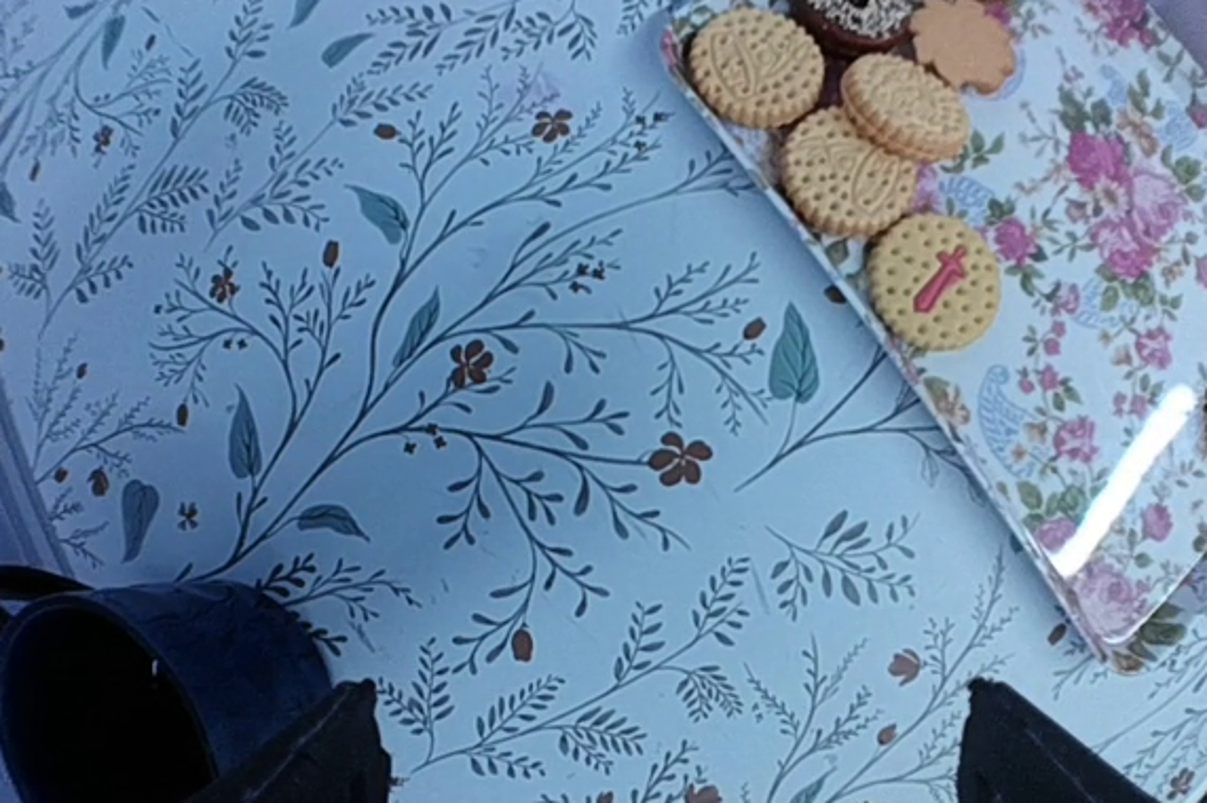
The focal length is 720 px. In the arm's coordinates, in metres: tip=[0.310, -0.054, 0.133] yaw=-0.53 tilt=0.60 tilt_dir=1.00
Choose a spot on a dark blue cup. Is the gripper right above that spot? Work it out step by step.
Dark blue cup: at (81, 692)
Going straight down, the gripper lands at: (662, 594)
Offset right in the picture ≈ -0.176 m
Offset up in the picture ≈ -0.035 m
Picture right, in the arm's axes = (cos(yaw), sin(yaw)) = (cos(-0.53), sin(-0.53)) = (0.863, -0.506)
Picture up, in the arm's axes = (-sin(yaw), cos(yaw)) = (0.506, 0.863)
Move = offset right × picture right + offset up × picture up = -0.176 × (0.863, -0.506) + (-0.035) × (0.506, 0.863) = (-0.170, 0.059) m
Target = tip + move = (0.310, -0.054) + (-0.170, 0.059) = (0.140, 0.005) m
Distance to move = √((-0.170)² + 0.059²) = 0.180 m
Lined up (within 0.02 m)? 0.180 ≥ 0.02, so no
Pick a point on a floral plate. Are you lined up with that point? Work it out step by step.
Floral plate: at (1110, 180)
Going straight down, the gripper lands at: (662, 594)
Offset right in the picture ≈ 0.181 m
Offset up in the picture ≈ 0.149 m
Picture right, in the arm's axes = (cos(yaw), sin(yaw)) = (cos(-0.53), sin(-0.53)) = (0.863, -0.506)
Picture up, in the arm's axes = (-sin(yaw), cos(yaw)) = (0.506, 0.863)
Move = offset right × picture right + offset up × picture up = 0.181 × (0.863, -0.506) + 0.149 × (0.506, 0.863) = (0.232, 0.037) m
Target = tip + move = (0.310, -0.054) + (0.232, 0.037) = (0.542, -0.017) m
Distance to move = √(0.232² + 0.037²) = 0.235 m
Lined up (within 0.02 m)? 0.235 ≥ 0.02, so no
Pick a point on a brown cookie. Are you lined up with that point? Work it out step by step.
Brown cookie: at (960, 39)
Going straight down, the gripper lands at: (662, 594)
Offset right in the picture ≈ 0.114 m
Offset up in the picture ≈ 0.197 m
Picture right, in the arm's axes = (cos(yaw), sin(yaw)) = (cos(-0.53), sin(-0.53)) = (0.863, -0.506)
Picture up, in the arm's axes = (-sin(yaw), cos(yaw)) = (0.506, 0.863)
Move = offset right × picture right + offset up × picture up = 0.114 × (0.863, -0.506) + 0.197 × (0.506, 0.863) = (0.198, 0.112) m
Target = tip + move = (0.310, -0.054) + (0.198, 0.112) = (0.508, 0.058) m
Distance to move = √(0.198² + 0.112²) = 0.227 m
Lined up (within 0.02 m)? 0.227 ≥ 0.02, so no
